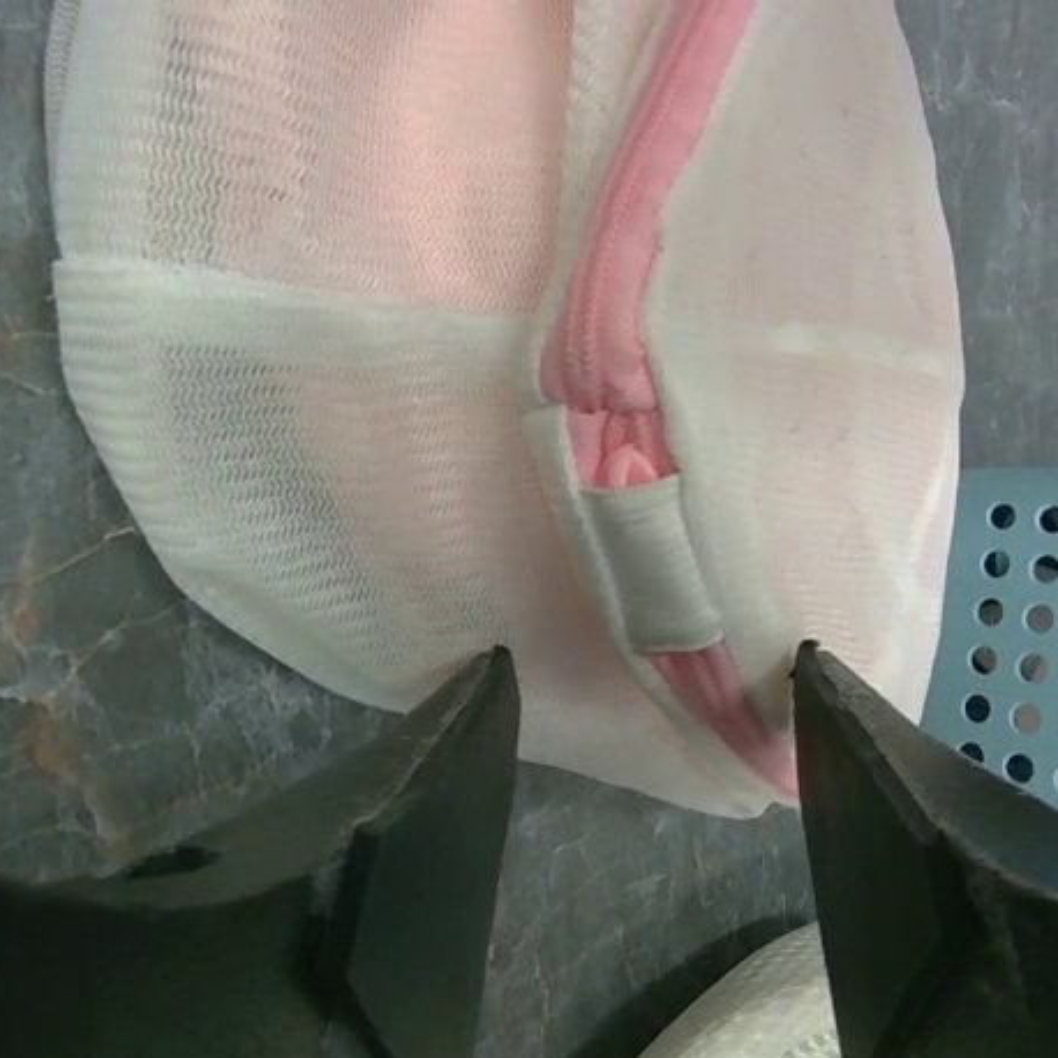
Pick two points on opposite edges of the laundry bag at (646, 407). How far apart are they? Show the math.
True span ~ 13.3 cm
Endpoints: (77, 407), (957, 407)
Span in the image = 957 - 77 = 880 px
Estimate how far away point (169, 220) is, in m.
0.116
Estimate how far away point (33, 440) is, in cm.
12.6
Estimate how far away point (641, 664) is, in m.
0.137
